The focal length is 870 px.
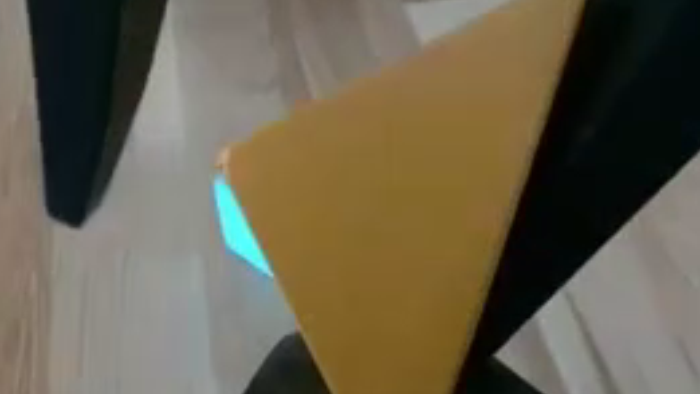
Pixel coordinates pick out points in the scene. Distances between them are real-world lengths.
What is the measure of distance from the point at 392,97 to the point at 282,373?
3.1cm

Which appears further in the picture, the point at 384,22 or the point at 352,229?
the point at 384,22

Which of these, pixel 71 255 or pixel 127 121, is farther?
pixel 71 255

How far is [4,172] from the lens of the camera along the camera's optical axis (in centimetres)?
29.1

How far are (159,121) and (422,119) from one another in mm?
233

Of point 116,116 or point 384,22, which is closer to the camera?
point 116,116

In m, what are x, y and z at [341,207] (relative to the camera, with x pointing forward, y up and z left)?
(0.088, -0.001, 0.001)

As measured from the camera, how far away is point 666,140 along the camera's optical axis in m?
0.088

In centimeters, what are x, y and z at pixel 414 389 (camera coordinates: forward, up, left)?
(8.8, -2.0, -0.6)

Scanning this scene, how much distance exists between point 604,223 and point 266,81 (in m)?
0.241

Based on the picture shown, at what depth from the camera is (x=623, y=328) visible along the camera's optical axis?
0.243 meters

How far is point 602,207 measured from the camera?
0.300 feet

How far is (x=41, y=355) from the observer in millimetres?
239

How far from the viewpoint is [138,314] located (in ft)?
0.816

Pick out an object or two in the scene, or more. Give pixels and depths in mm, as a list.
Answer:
- orange block [417, 258]: 87 mm

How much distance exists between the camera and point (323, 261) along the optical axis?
88 millimetres

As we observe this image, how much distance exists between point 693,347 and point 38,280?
189 millimetres

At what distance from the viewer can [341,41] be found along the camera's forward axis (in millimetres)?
338
